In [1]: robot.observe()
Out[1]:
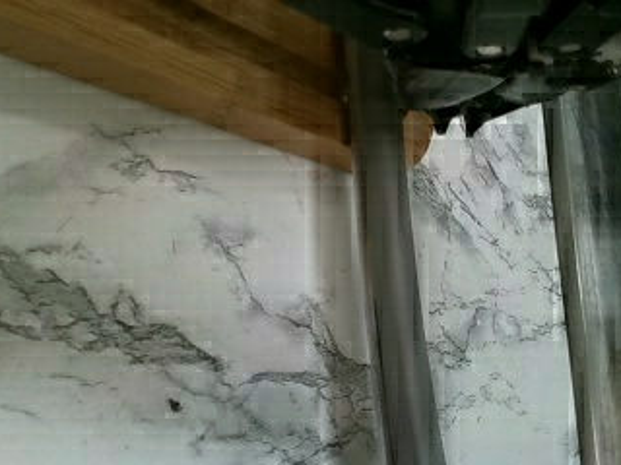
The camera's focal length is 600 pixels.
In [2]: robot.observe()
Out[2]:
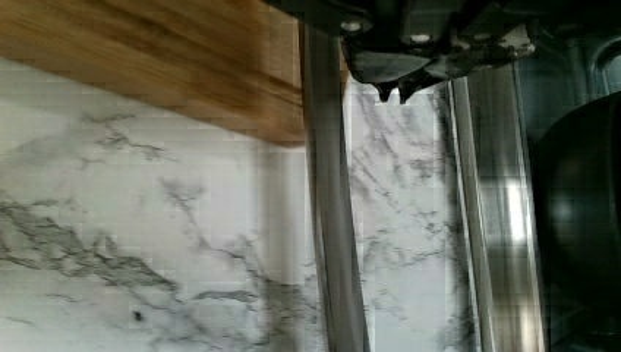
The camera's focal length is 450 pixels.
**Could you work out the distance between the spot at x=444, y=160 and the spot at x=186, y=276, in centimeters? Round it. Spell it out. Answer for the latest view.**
twenty-two centimetres

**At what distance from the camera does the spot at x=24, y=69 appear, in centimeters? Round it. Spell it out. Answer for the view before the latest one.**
sixteen centimetres

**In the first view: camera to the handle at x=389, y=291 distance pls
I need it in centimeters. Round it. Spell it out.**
eighteen centimetres

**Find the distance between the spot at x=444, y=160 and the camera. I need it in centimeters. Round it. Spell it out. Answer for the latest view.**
thirty-four centimetres

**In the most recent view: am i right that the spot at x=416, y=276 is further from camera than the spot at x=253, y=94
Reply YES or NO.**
YES

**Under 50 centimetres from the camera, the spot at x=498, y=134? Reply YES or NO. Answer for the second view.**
YES

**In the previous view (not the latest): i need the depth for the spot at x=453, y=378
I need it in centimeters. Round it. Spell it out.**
twenty-four centimetres

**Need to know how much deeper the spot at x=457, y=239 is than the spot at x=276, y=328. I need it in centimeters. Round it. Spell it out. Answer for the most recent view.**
twelve centimetres

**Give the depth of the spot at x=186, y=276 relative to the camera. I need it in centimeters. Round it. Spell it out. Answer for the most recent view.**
nineteen centimetres

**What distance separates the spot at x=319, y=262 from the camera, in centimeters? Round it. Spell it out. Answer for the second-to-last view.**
twenty-one centimetres

